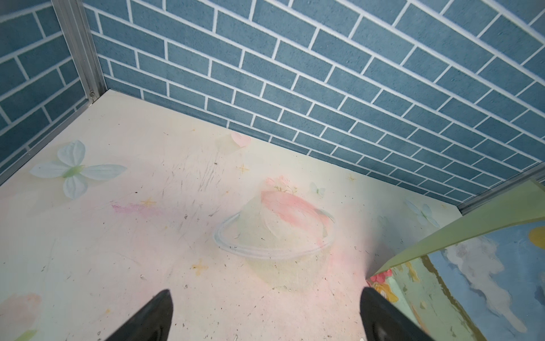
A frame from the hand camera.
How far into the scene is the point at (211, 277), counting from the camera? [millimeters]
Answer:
291 millimeters.
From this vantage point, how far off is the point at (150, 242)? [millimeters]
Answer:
290 millimeters.
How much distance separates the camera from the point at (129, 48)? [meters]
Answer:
0.397 meters.
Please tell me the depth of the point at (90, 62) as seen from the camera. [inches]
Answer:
16.0 inches.
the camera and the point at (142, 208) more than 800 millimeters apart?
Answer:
No.
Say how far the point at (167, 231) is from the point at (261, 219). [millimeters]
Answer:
164 millimeters.
